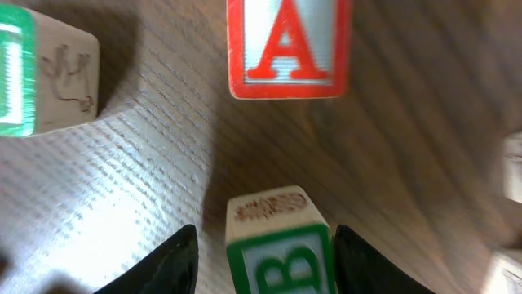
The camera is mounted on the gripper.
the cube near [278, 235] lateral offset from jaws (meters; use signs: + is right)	+0.005
